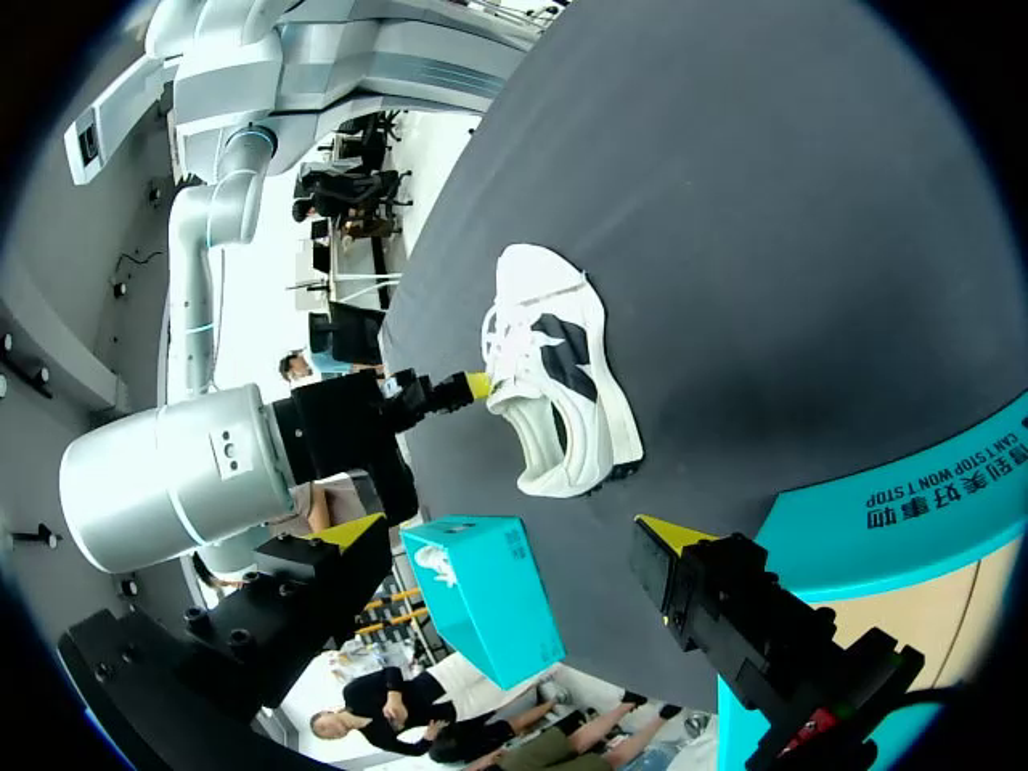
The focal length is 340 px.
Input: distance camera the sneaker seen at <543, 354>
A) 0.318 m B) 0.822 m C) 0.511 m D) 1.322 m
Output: A)
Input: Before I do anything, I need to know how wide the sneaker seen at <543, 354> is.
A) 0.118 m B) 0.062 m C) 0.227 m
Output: A)
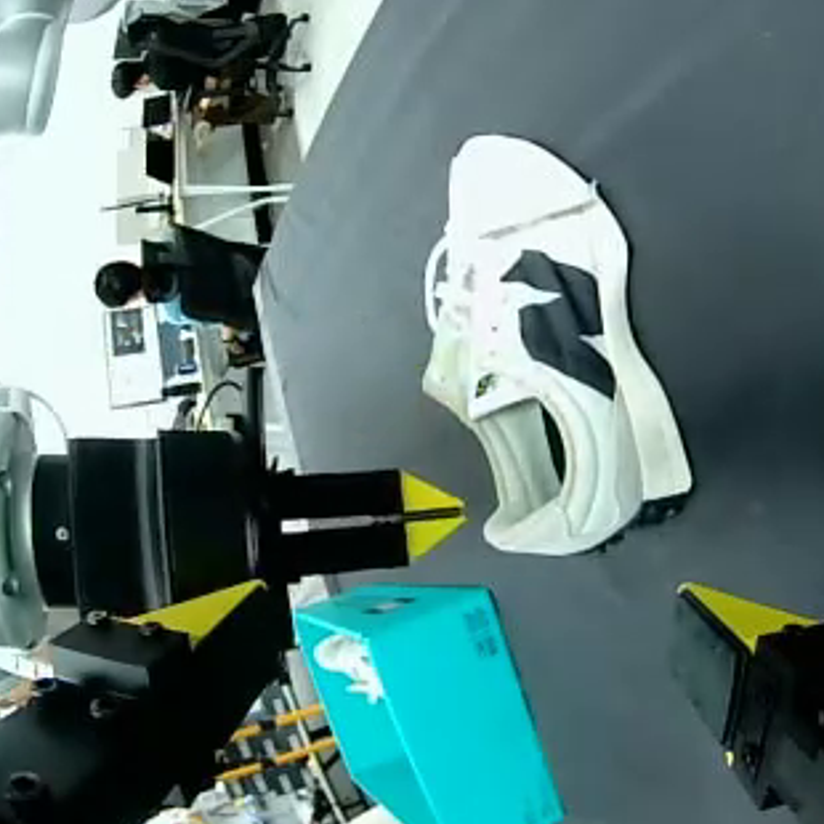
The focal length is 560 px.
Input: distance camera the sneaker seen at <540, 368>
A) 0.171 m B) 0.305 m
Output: B)
